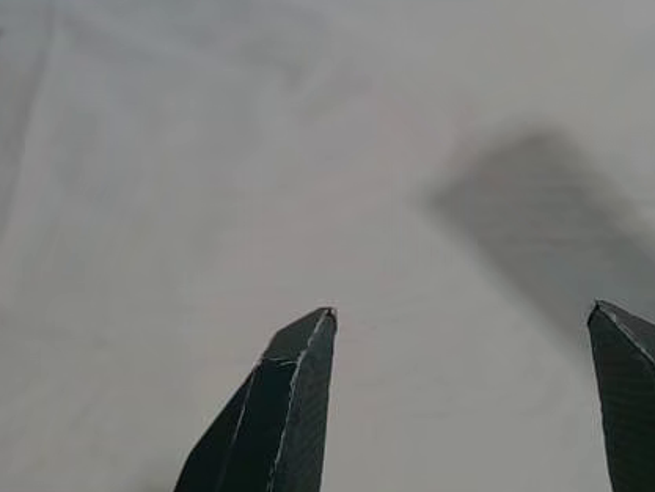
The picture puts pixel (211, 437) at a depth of 8.0cm.
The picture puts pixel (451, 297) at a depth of 31.5cm.
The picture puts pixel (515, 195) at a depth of 36.8cm.
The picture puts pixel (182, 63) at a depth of 46.9cm.
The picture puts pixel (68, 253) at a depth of 34.0cm.
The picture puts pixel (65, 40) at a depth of 48.9cm.
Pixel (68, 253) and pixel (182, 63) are 18.9cm apart.
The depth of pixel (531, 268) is 32.8cm.
